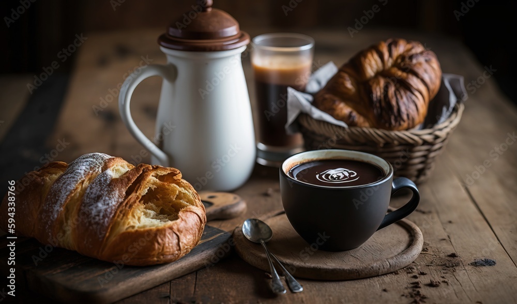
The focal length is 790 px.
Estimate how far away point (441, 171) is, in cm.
97.9
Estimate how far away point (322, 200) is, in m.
0.712
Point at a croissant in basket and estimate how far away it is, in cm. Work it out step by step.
Location: (383, 86)
Edge pixels: (317, 107), (440, 67)
Apparent size = √((440 − 317)² + (107 − 67)²) = 129 px
Physical size ≈ 14.8 cm
Depth = focal length × physical size ÷ apparent size = 790 × 14.8 ÷ 129 = 90.6 cm
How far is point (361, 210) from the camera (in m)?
0.713
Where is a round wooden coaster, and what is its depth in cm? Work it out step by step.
Location: (331, 263)
Edge pixels: (236, 251), (421, 251)
Apparent size = 421 − 236 = 185 px
Physical size ≈ 17.3 cm
Depth = focal length × physical size ÷ apparent size = 790 × 17.3 ÷ 185 = 73.9 cm
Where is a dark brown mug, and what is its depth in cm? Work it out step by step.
Location: (341, 202)
Edge pixels: (282, 202), (419, 200)
Apparent size = √((419 − 282)² + (202 − 200)²) = 137 px
Physical size ≈ 12.6 cm
Depth = focal length × physical size ÷ apparent size = 790 × 12.6 ÷ 137 = 72.7 cm
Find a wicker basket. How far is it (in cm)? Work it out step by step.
Location: (384, 143)
Edge pixels: (302, 134), (443, 146)
Apparent size = √((443 − 302)² + (146 − 134)²) = 142 px
Physical size ≈ 15.7 cm
Depth = focal length × physical size ÷ apparent size = 790 × 15.7 ÷ 142 = 87.3 cm
